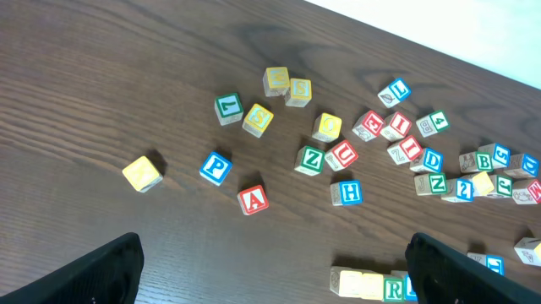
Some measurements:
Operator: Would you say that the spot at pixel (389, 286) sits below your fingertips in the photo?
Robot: Yes.
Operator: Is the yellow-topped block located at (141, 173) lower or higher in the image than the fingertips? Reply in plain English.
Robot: The yellow-topped block located at (141, 173) is higher in the image.
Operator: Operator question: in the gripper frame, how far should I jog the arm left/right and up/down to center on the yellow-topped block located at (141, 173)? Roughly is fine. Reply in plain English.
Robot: It's 15 centimetres to the left and 9 centimetres down in the gripper's frame.
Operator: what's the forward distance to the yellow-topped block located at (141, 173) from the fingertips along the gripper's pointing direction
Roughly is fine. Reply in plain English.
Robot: About 20 centimetres along the axis.
